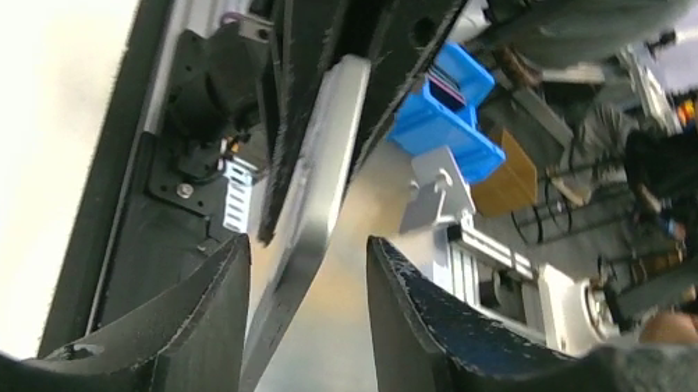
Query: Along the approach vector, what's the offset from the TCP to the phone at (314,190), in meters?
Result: Around 0.005 metres.
